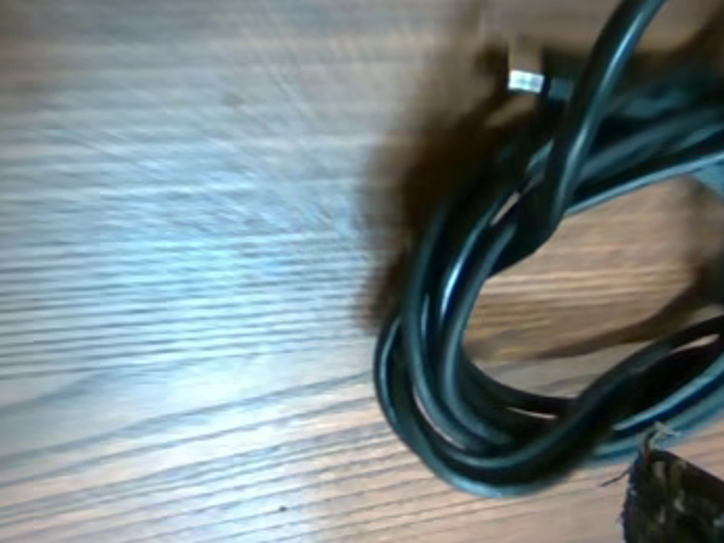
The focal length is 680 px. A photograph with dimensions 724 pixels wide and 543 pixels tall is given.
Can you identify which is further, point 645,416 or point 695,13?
point 645,416

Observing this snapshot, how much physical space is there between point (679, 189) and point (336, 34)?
0.312 feet

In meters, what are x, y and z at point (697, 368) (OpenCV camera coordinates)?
(0.085, 0.025, 0.182)

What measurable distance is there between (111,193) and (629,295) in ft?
0.45

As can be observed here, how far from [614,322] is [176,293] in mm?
119

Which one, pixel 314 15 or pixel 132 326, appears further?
pixel 132 326

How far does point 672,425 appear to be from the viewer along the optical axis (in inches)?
7.31

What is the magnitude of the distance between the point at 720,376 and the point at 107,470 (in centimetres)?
16.3

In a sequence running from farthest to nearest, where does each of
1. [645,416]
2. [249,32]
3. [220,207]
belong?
[645,416] → [220,207] → [249,32]

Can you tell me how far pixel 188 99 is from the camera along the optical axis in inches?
5.02

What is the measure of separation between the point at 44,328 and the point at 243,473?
7.5 cm

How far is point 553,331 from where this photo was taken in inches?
7.48

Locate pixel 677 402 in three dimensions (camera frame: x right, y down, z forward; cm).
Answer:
(8.0, 3.3, 18.2)

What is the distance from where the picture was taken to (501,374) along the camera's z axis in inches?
7.72

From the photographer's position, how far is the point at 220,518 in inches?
8.20

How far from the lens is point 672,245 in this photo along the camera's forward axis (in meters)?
0.18

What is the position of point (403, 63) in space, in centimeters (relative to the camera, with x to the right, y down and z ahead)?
(0.8, -4.1, 13.4)

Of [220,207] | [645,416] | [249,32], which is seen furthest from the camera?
[645,416]

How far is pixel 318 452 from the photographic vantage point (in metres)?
0.20

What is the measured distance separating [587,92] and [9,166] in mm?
112

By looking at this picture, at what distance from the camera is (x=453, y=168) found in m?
0.15

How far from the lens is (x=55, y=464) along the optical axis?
0.587 feet
